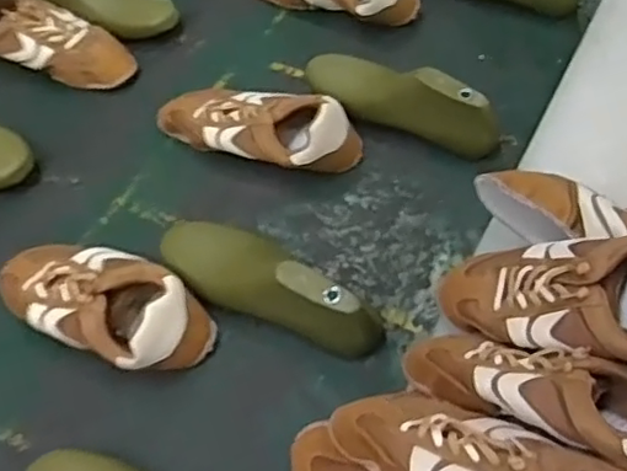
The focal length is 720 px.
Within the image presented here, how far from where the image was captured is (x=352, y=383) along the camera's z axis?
0.72 metres

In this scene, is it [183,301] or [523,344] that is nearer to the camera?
[523,344]

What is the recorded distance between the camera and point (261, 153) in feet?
2.77

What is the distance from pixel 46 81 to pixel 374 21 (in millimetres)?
441

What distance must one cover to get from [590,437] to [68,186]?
68.2cm

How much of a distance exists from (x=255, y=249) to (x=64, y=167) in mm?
311

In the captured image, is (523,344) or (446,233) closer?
(523,344)

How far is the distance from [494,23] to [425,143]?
22.2 cm

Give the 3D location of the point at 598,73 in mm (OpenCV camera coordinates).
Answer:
(330, -189, 782)

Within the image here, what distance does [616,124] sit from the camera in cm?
76.3

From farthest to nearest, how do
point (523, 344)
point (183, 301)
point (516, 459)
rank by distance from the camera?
point (183, 301), point (523, 344), point (516, 459)

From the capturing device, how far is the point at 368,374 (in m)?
0.72

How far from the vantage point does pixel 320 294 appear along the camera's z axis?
0.68m

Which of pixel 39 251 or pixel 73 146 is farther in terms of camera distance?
pixel 73 146

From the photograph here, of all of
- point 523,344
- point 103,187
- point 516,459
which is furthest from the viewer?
point 103,187

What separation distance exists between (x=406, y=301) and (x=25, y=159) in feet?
1.65

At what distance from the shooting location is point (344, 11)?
99.0cm

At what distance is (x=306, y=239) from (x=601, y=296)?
14.46 inches

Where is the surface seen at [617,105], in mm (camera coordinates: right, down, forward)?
(345, -148, 763)

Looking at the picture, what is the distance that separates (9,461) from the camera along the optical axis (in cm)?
75.3

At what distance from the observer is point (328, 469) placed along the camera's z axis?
21.71 inches

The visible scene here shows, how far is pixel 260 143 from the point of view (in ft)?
2.77

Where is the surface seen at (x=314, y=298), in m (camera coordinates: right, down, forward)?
(0.003, 0.057, 0.678)
